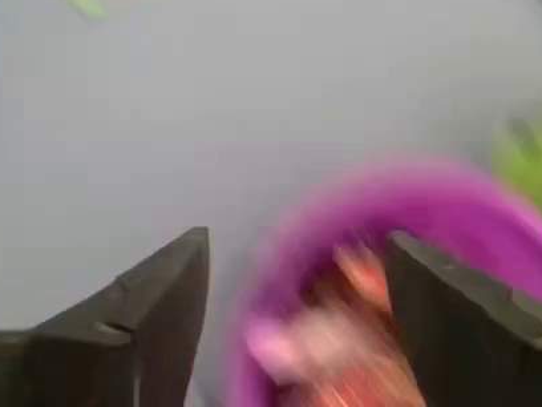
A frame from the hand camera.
Prompt: Compute the distance along the gripper's forward axis from the finger tips to the purple basket at pixel x=484, y=221.
1: 5.4 inches
2: 2.2 inches
3: 8.5 inches
4: 3.4 inches
Response: 4

Prompt: To grab the purple basket at pixel x=484, y=221, do I steer left or right?
1: right
2: left
Response: 1

